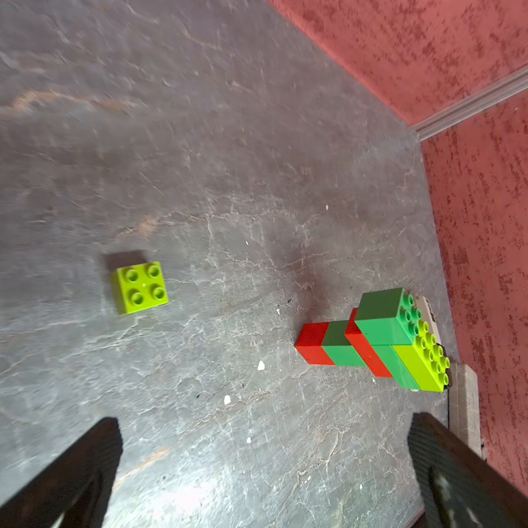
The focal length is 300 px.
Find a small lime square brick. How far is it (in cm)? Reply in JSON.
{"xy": [141, 287], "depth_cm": 21.9}
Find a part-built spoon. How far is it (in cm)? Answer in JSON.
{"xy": [375, 344], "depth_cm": 26.6}
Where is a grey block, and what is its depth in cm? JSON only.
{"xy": [464, 398], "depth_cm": 58.0}
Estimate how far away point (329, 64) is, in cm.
53.2
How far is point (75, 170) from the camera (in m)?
0.224
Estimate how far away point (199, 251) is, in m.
0.282
